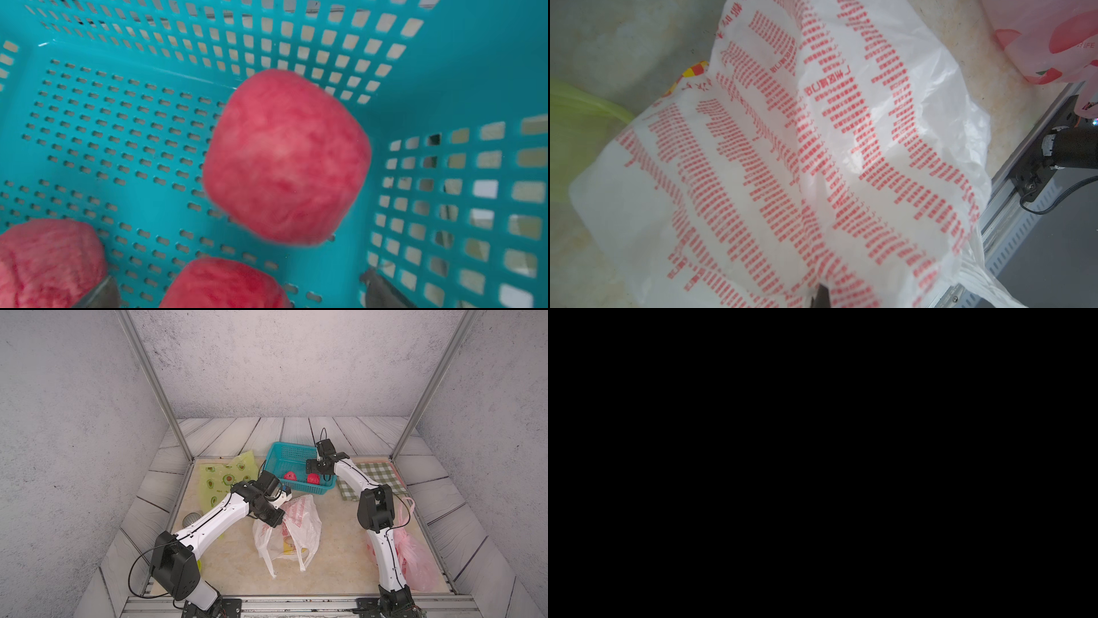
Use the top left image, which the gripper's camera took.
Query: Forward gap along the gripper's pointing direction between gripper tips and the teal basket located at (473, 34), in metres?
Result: 0.047
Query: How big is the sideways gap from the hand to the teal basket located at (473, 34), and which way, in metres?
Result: 0.092 right
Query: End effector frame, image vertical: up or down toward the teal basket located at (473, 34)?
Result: up
